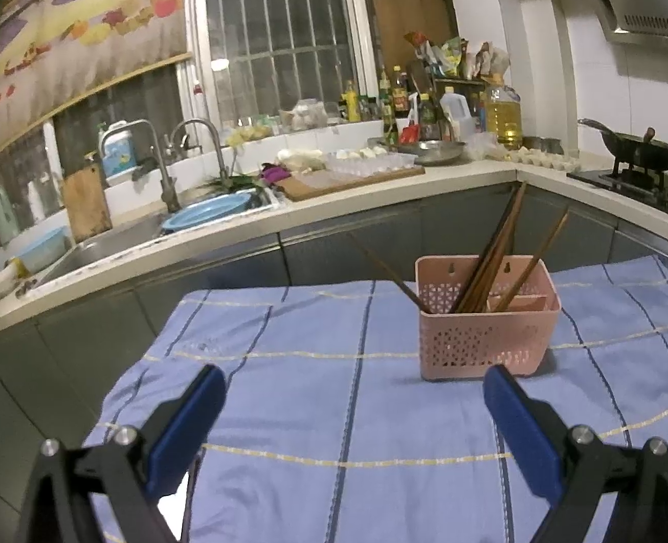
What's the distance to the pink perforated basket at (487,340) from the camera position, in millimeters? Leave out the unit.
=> 306
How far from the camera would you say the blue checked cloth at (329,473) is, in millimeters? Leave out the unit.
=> 267
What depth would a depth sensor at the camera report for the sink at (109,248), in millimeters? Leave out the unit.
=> 828
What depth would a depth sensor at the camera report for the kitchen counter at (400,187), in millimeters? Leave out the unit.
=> 754
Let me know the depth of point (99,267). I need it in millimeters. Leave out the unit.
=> 616
